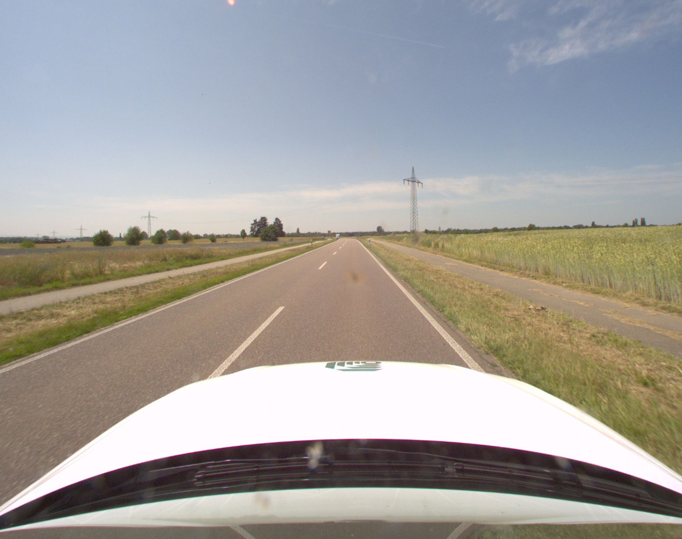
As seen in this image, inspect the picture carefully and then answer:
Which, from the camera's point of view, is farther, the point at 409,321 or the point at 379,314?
the point at 379,314

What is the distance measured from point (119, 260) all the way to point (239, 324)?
56.9ft

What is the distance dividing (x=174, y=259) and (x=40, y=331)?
18.6 metres

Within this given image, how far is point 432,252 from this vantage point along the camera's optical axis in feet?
99.1

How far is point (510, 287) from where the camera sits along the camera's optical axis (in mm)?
11438

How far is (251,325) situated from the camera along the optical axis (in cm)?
603

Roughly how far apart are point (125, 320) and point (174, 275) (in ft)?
36.1

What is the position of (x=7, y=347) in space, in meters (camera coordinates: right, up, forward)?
(-4.87, -1.10, 5.25)

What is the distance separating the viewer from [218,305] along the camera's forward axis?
795 cm

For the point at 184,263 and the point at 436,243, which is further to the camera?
the point at 436,243

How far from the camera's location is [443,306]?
6.89m

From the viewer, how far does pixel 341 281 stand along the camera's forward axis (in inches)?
447

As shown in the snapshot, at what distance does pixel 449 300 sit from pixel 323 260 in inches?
543

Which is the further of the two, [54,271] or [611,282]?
[54,271]

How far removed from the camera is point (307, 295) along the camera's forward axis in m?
8.75

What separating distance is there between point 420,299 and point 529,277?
797 centimetres

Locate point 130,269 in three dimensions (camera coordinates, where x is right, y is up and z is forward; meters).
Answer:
(-11.55, 0.05, 19.09)

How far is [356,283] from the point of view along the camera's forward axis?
10.8m

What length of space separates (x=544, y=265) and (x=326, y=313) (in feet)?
37.8

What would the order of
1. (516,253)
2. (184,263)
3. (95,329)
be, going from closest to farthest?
(95,329) < (516,253) < (184,263)

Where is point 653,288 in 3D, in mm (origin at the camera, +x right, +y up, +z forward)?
(8602, -518, 9278)

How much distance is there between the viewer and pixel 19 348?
5177 mm

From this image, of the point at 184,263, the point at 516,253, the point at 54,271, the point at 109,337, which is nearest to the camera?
the point at 109,337
